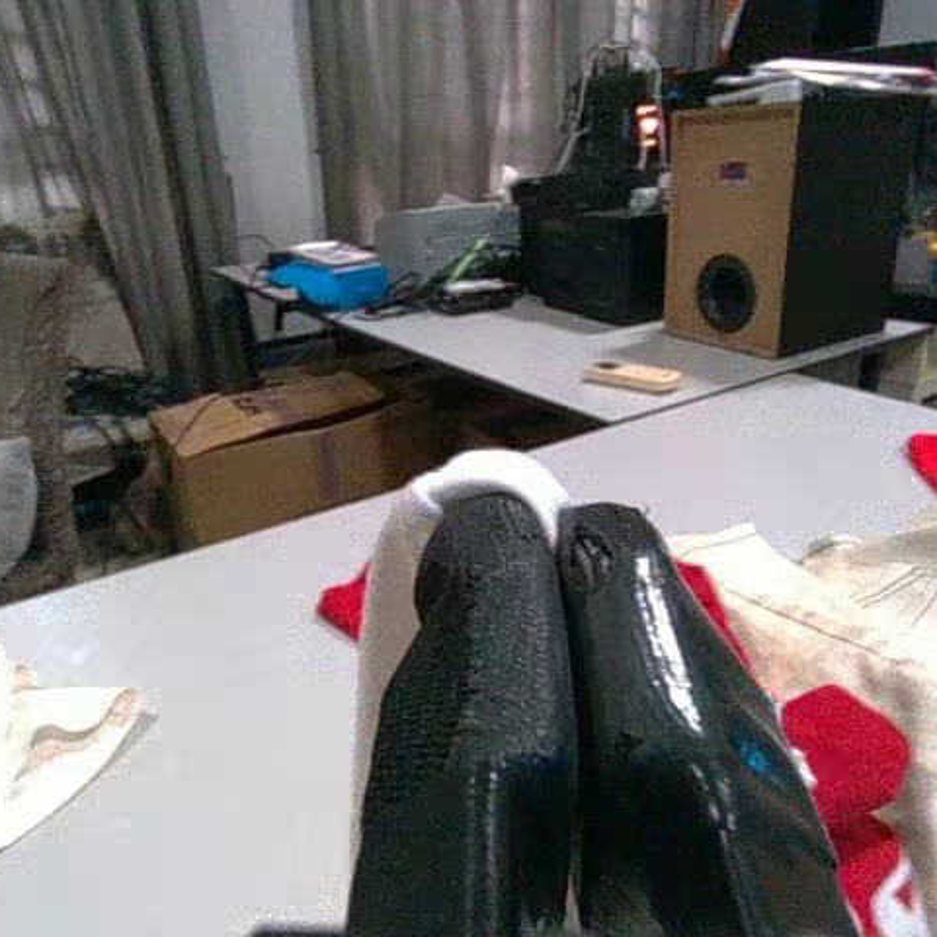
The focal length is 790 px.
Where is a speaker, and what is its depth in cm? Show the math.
Location: (789, 190)
Endpoints: (788, 353), (798, 103)
Size in the image = √((798 − 788)² + (353 − 103)²) = 250 px
True size ≈ 31.2 cm
Depth = focal length × true size ÷ size in the image = 790 × 31.2 ÷ 250 = 98.6 cm
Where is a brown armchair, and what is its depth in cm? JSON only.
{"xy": [8, 371], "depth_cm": 120.0}
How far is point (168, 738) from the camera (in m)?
0.466
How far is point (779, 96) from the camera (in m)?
1.014
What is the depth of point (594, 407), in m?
0.948
